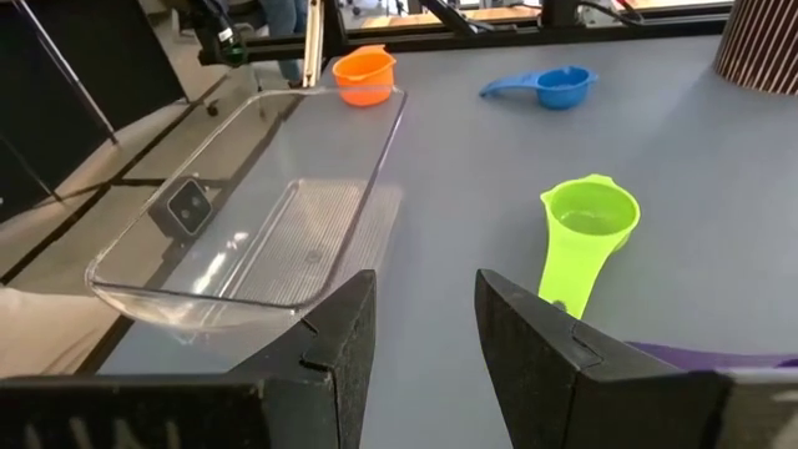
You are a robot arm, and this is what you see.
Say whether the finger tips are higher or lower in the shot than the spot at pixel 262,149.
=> Lower.
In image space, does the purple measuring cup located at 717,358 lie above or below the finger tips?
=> Below.
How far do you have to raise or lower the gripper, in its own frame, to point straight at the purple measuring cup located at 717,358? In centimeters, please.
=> Down: 10.6 cm.
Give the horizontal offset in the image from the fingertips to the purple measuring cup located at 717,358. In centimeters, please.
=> Right: 18.5 cm.
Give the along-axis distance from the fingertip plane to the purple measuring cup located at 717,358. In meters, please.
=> 0.106 m.
